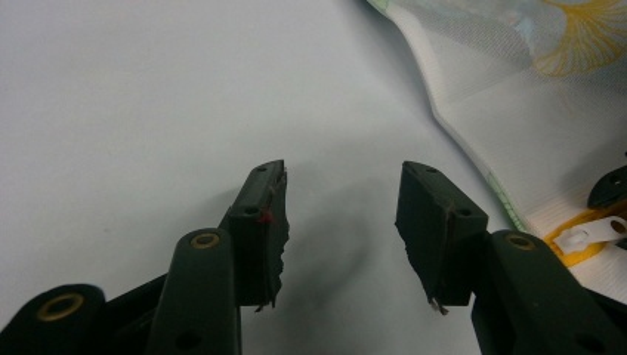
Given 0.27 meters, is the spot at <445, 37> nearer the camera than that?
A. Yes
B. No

A.

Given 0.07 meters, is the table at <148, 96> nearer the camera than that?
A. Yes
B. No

B.

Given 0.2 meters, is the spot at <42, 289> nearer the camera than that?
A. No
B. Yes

B.

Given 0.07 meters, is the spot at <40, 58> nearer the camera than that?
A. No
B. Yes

A.

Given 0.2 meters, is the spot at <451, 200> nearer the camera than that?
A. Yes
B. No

A.

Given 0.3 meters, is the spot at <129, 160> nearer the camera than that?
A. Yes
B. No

A.

